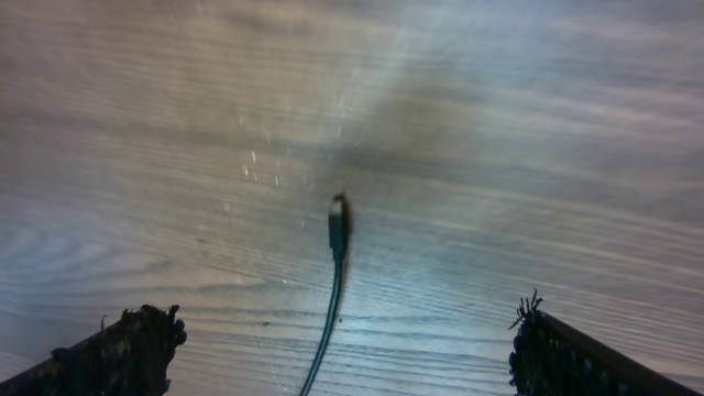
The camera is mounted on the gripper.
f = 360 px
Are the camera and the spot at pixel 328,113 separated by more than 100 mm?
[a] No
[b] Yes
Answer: [b] Yes
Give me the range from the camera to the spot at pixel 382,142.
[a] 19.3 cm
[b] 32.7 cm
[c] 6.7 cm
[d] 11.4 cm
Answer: [a] 19.3 cm
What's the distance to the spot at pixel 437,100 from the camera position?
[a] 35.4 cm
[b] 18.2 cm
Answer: [b] 18.2 cm
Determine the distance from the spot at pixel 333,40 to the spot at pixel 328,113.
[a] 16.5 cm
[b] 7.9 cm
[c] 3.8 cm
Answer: [c] 3.8 cm
